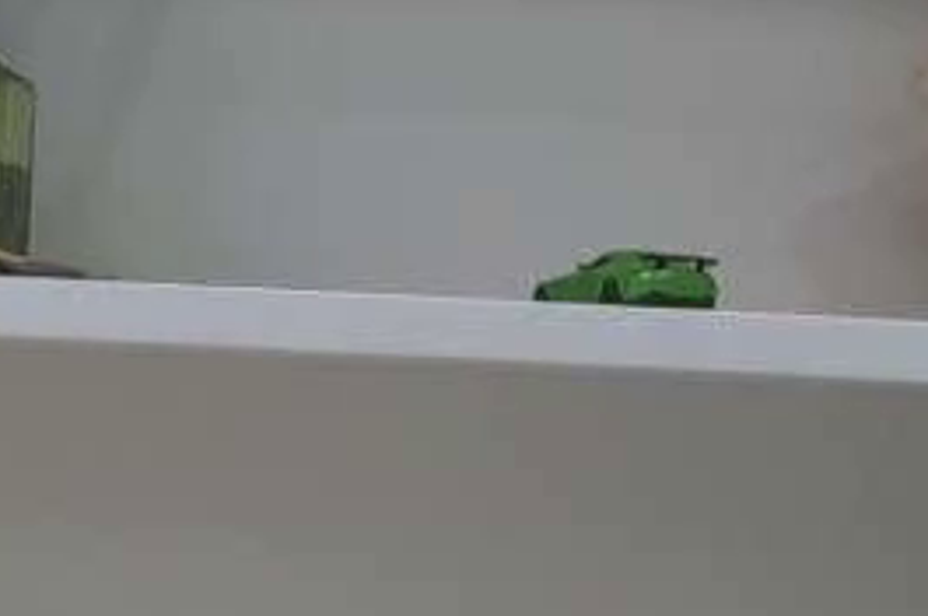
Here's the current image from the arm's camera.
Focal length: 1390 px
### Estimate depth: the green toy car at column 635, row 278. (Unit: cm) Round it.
47 centimetres

